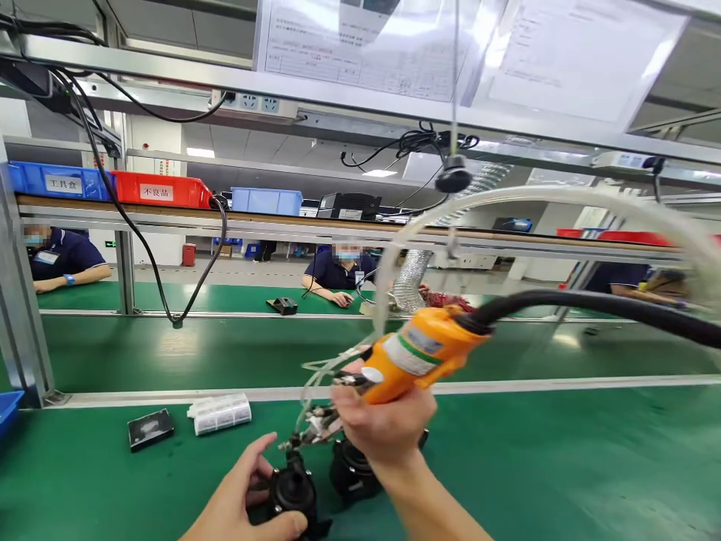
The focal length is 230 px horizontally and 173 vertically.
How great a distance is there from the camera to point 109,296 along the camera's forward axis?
888 mm

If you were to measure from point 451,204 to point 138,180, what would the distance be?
0.423 m

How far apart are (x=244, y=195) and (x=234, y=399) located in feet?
1.748

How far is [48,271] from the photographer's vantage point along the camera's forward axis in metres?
0.688

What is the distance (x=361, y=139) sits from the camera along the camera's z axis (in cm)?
56.7

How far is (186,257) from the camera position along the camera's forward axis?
3.360 meters

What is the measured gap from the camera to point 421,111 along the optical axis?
39.3 centimetres

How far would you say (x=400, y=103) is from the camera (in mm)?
373

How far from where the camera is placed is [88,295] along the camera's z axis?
0.790 metres

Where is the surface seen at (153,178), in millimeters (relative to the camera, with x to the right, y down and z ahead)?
(-303, -192, 268)

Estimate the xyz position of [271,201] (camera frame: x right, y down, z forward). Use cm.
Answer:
(-15.3, -17.0, 40.3)

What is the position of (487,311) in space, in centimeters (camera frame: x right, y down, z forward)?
(7.2, 3.3, 19.1)

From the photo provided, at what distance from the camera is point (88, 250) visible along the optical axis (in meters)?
0.808

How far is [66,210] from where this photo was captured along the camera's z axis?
0.732ft
